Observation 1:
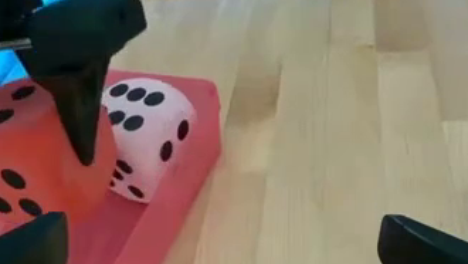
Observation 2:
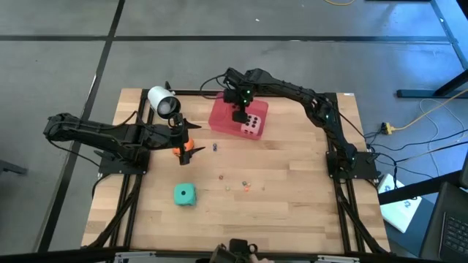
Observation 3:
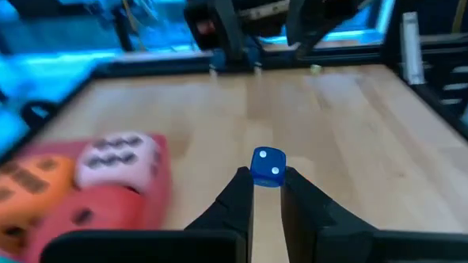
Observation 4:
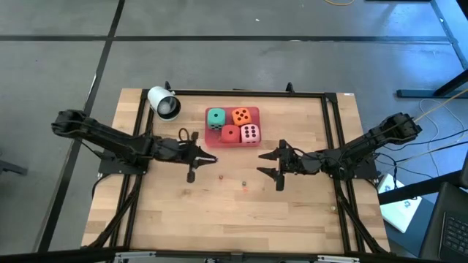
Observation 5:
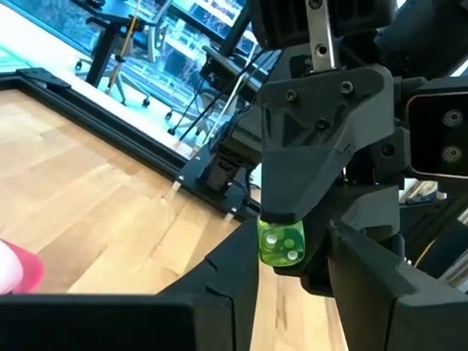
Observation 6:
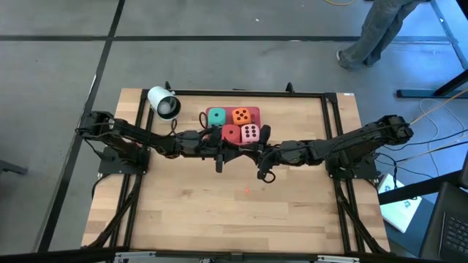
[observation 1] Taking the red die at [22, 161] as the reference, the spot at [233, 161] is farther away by 0.127 m.
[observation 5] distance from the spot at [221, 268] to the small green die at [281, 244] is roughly 0.035 m
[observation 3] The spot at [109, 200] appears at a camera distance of 0.222 m.
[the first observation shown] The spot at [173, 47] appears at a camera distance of 0.494 m.
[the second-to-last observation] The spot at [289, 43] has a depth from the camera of 0.158 m.
